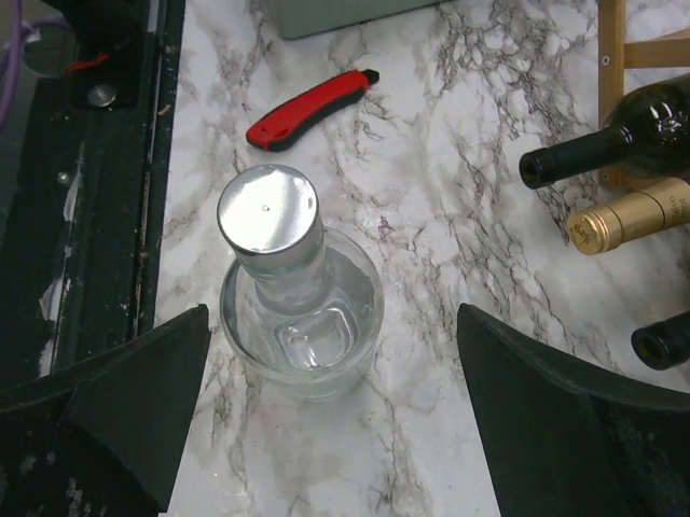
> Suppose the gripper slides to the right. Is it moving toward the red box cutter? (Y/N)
N.
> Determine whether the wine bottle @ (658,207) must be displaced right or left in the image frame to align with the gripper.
left
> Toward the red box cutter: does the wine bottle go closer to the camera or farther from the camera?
farther
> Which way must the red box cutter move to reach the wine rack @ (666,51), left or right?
right
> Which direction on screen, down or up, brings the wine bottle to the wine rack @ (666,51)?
up
